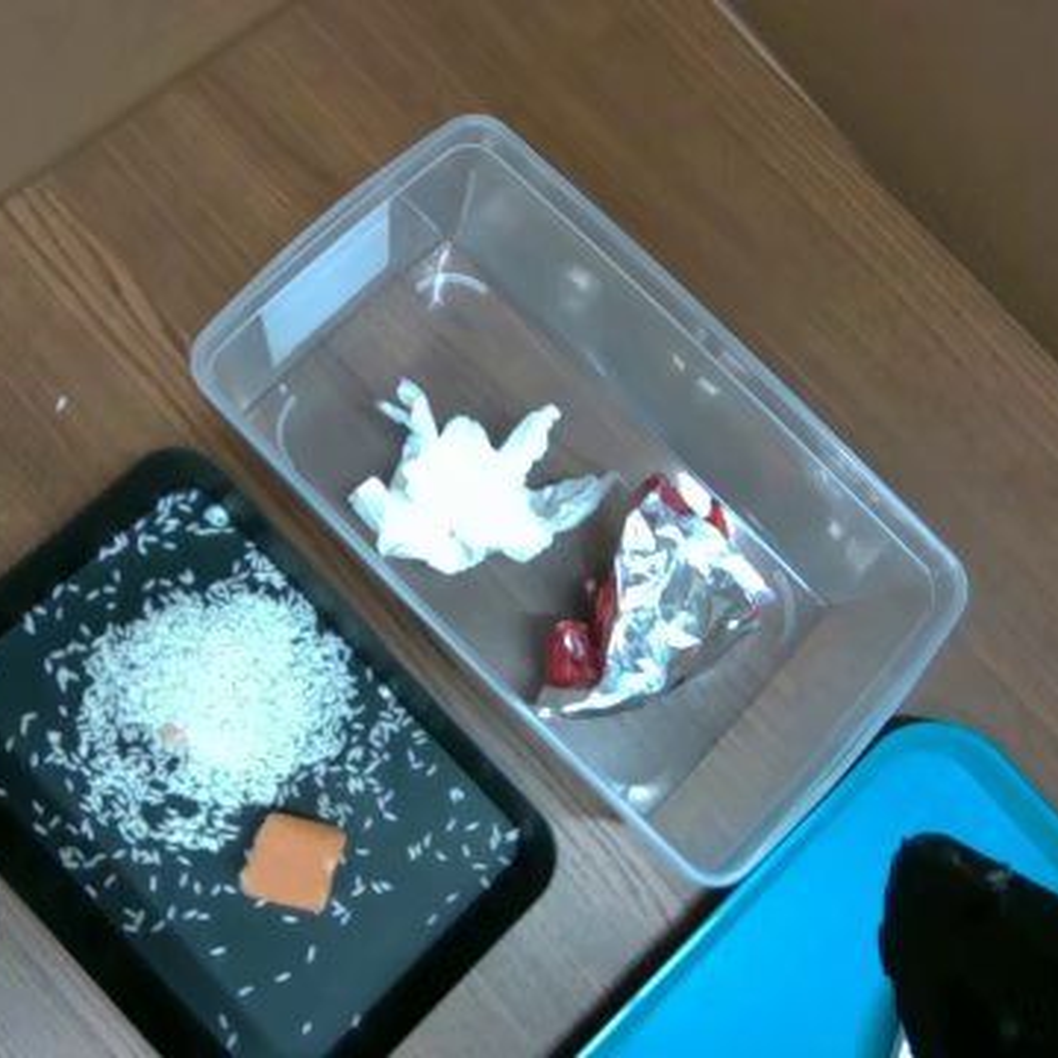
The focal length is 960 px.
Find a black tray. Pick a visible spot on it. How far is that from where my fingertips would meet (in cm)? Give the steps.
Where the fingertips would meet: at (425, 869), depth ≈ 9.5 cm
Black tray: at (345, 971), depth ≈ 44.6 cm
Forward = object depth - fingertip depth = 44.6 - 9.5 = 35.1 cm
Right of the fingertips ≈ -4.1 cm
Down from the fingertips ≈ 17.2 cm
Distance = sqrt(forward^2 + right^2 + down^2) = sqrt(35.1^2 + (-4.1)^2 + 17.2^2) = 39.3 cm
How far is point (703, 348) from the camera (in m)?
0.44
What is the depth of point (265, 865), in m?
0.43
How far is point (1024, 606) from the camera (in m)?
0.52
